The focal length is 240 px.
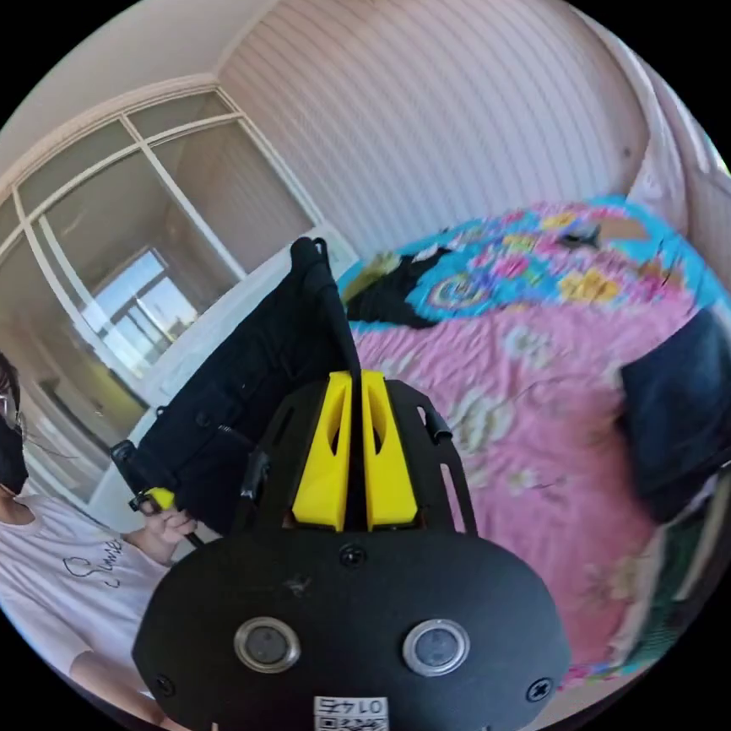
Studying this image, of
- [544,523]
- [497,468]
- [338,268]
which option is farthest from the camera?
[338,268]

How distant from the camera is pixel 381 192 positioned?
138.6 cm

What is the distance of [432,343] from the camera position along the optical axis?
68.2 centimetres

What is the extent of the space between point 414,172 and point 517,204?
656 mm

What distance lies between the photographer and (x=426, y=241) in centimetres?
139.0

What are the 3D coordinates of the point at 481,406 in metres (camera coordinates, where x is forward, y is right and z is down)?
(0.472, 0.250, 0.086)

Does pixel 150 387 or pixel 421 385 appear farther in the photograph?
pixel 150 387

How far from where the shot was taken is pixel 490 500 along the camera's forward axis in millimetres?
330

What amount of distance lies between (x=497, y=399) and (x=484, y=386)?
4.9 cm

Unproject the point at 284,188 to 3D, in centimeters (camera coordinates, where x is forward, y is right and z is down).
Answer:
(154.1, -63.4, -143.2)

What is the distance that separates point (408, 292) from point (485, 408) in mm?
690

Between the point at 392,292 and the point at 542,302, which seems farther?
the point at 392,292

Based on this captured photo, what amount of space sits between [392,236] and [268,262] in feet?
3.01

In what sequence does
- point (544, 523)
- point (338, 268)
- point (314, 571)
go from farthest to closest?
point (338, 268)
point (544, 523)
point (314, 571)

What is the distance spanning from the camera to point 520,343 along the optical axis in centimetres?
50.7

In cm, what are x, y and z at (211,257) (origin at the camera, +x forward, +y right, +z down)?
(121.1, -96.0, -69.0)

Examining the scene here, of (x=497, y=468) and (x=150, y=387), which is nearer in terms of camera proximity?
(x=497, y=468)

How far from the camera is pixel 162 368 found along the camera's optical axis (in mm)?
919

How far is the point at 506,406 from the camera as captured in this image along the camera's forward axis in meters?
0.44

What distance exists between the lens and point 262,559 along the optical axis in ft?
0.13

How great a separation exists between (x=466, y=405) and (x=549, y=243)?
0.80 meters

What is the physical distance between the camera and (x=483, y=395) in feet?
1.60

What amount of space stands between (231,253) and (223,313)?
445 mm
